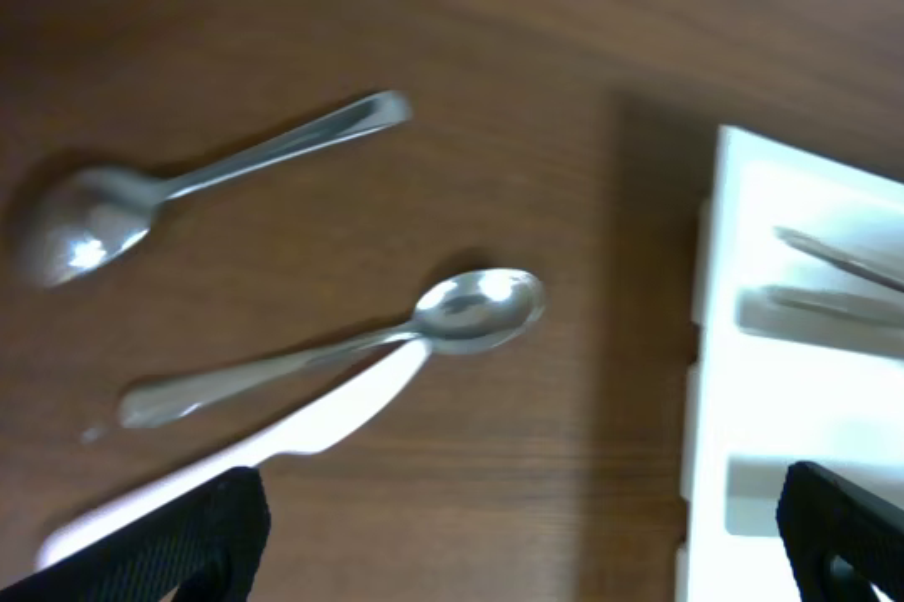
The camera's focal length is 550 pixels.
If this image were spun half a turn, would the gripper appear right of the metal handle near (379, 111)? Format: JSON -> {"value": "no"}
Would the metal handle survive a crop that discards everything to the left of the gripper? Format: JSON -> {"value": "no"}
